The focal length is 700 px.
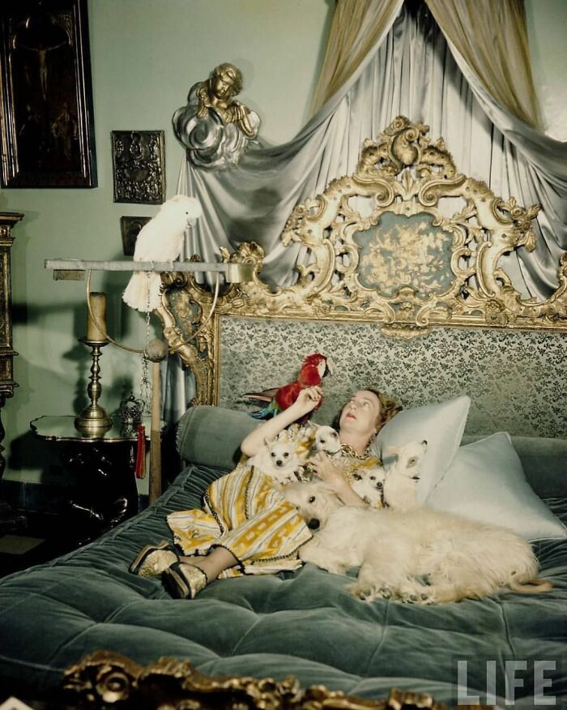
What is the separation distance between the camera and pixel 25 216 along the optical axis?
3740mm

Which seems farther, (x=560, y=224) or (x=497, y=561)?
(x=560, y=224)

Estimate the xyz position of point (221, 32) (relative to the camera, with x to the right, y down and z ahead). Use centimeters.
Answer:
(-30, -154, 333)

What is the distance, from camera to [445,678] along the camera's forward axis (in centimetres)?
148

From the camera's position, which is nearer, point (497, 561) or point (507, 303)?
point (497, 561)

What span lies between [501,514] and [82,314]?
2.41m

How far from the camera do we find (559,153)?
9.37 ft

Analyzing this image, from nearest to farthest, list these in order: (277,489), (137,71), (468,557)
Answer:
(468,557), (277,489), (137,71)

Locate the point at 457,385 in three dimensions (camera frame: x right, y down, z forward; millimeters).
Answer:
(768, 134, 3080)

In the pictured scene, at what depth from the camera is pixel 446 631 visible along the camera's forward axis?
1.71 m

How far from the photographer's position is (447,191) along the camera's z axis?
310cm

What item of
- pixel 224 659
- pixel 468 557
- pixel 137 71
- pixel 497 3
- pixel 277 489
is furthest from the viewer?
pixel 137 71

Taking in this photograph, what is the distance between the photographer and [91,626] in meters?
1.66

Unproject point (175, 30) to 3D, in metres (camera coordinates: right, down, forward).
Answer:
(-0.53, -1.58, 3.40)

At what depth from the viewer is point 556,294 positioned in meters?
3.00

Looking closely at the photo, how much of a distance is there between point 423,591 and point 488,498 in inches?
25.4

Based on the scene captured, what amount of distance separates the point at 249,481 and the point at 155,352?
69 cm

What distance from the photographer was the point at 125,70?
3.49m

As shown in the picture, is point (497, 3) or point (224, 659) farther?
point (497, 3)

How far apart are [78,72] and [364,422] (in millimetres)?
2255

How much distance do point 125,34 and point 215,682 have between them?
124 inches

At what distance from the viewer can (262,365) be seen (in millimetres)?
3256

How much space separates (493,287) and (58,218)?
224 cm
